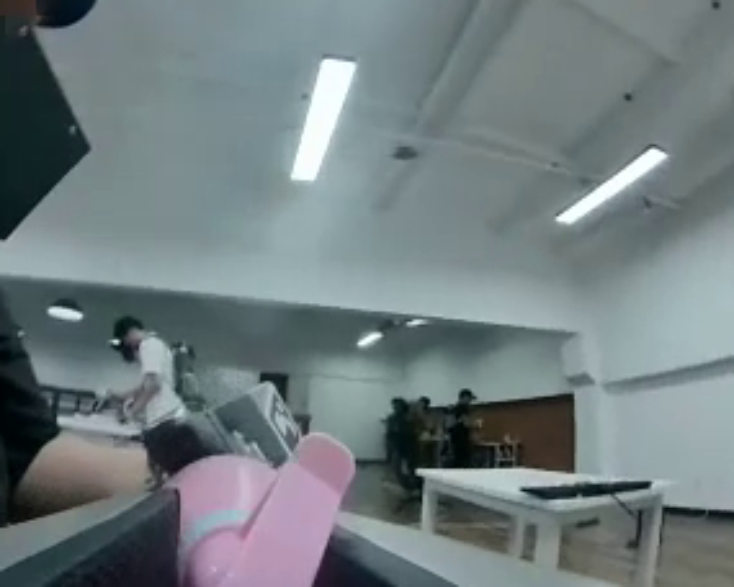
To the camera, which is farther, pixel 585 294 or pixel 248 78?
pixel 585 294

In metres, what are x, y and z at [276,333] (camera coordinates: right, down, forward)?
(-1.456, 0.664, 6.284)

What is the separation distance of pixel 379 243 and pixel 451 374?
301.2 centimetres

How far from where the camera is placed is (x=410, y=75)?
370.2cm

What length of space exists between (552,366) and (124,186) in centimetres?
724.9

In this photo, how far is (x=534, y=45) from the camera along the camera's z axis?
3224 mm

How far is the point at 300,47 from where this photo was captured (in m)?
3.265

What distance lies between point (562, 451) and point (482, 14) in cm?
606.2

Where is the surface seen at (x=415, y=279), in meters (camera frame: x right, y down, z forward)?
(0.673, -0.193, 5.536)

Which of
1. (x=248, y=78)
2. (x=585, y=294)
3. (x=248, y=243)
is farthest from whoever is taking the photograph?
(x=585, y=294)

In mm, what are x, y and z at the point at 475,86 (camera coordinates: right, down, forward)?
(1110, -1938, 3619)

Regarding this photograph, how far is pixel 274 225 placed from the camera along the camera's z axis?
5.015 meters

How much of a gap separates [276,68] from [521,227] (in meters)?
4.187

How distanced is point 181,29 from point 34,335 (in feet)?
18.042

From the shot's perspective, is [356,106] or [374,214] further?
[374,214]

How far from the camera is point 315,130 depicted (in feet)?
10.107

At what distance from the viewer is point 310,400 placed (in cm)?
633.2

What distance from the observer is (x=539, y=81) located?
11.838ft

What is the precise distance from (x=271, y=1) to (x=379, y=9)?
3.003 feet

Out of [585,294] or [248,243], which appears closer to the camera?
[248,243]

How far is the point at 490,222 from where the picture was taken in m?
5.869

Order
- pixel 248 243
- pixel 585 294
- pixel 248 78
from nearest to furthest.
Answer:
pixel 248 78 → pixel 248 243 → pixel 585 294

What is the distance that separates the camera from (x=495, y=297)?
5895 mm
